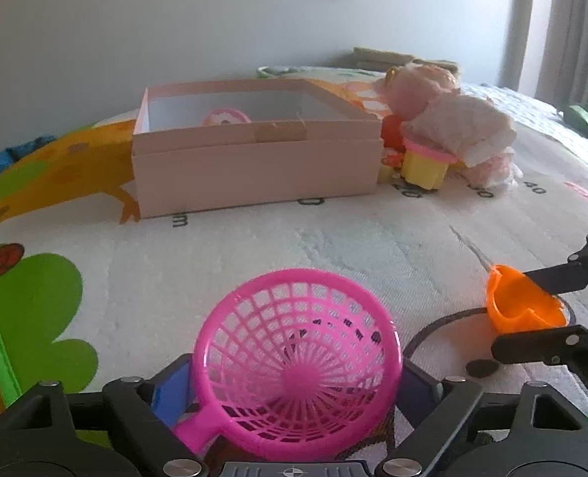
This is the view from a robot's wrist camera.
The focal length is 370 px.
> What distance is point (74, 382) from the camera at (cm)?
It's about 14.7 centimetres away.
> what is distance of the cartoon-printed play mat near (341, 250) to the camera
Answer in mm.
Around 252 millimetres.
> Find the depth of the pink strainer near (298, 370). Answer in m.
I'd say 0.138 metres.
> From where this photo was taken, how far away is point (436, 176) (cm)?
Estimated at 33.2 centimetres.
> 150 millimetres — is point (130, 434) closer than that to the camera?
Yes
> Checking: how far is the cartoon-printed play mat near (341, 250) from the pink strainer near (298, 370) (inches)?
roughly 4.9 inches
